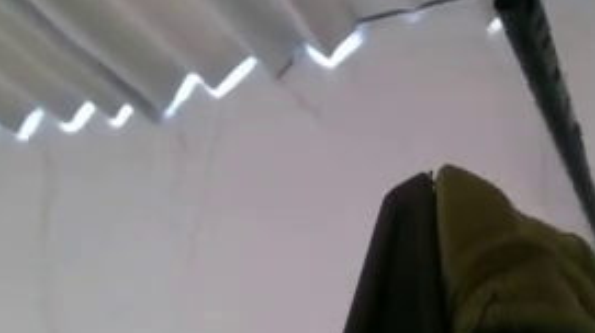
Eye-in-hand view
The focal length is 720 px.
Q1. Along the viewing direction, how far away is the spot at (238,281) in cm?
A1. 154 cm

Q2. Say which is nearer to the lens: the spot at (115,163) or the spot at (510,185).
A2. the spot at (510,185)

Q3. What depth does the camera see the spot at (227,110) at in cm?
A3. 181 cm

